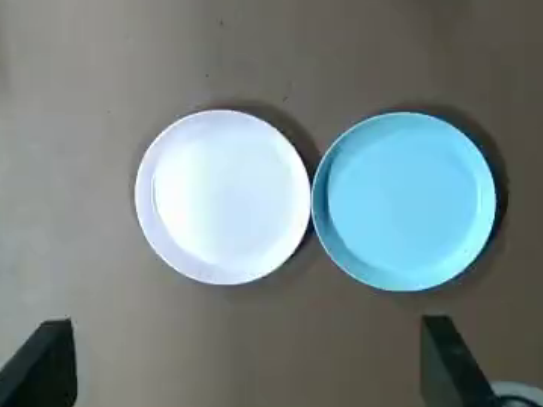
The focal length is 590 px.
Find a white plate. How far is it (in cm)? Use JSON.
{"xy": [220, 183], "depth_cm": 61.8}
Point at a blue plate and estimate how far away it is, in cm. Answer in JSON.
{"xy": [406, 198], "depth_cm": 59.9}
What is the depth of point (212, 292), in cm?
63.6
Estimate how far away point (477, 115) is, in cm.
58.8
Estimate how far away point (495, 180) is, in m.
0.593
